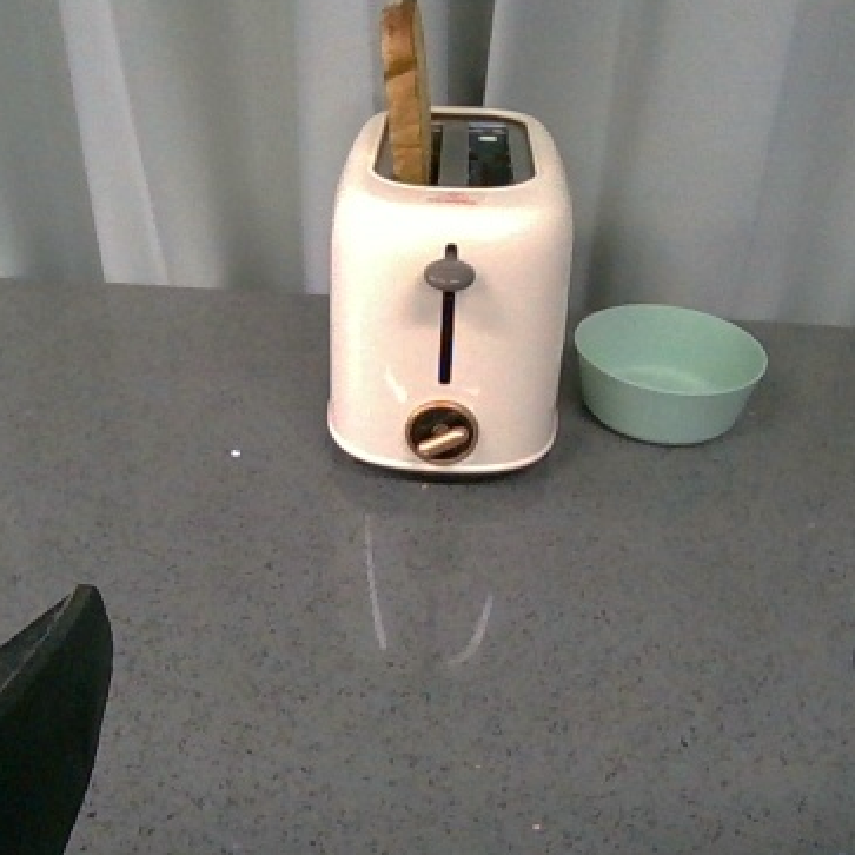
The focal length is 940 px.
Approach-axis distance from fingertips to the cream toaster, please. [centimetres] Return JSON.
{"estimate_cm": 35}

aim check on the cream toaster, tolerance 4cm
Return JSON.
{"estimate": false}

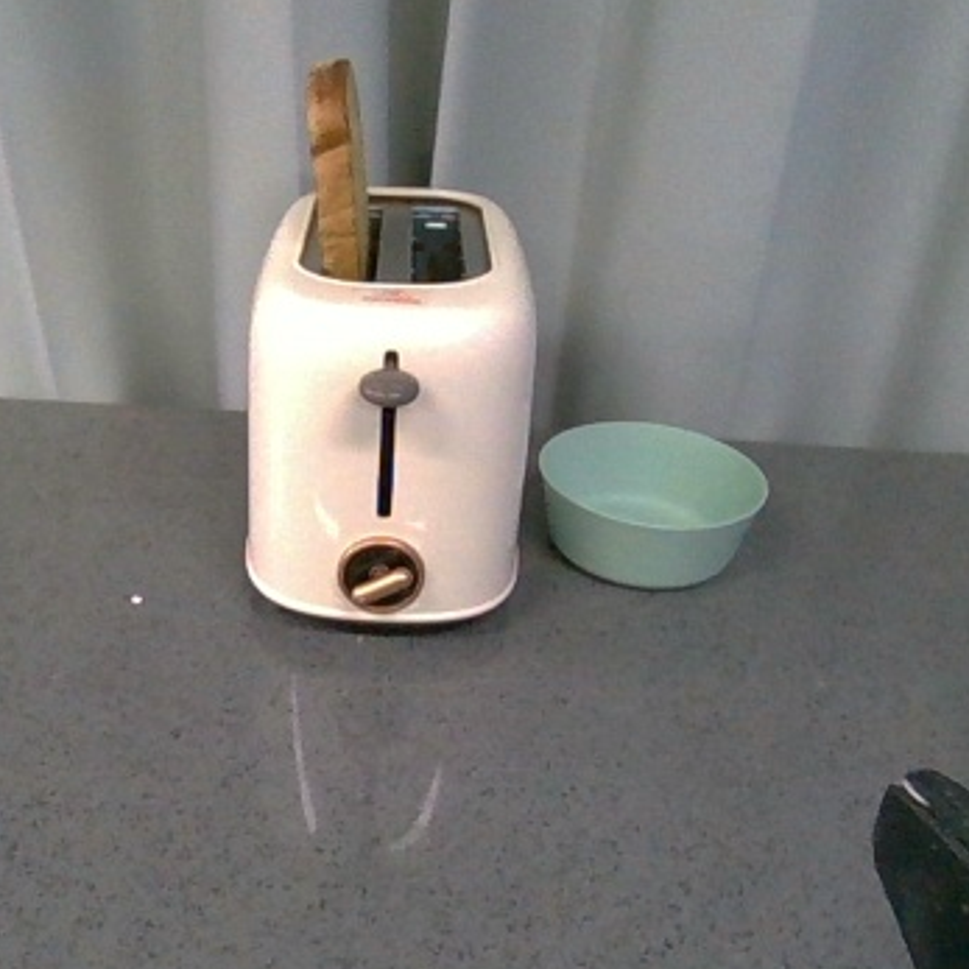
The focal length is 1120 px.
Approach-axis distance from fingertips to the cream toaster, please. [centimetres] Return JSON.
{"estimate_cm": 34}

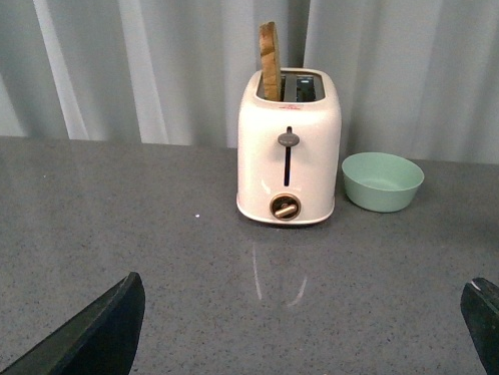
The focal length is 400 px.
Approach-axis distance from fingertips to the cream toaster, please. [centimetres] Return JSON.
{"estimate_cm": 35}

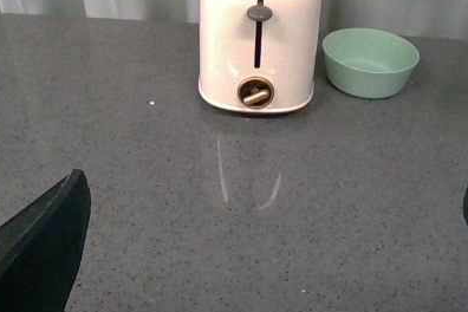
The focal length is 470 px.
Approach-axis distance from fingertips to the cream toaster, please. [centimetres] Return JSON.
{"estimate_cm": 35}

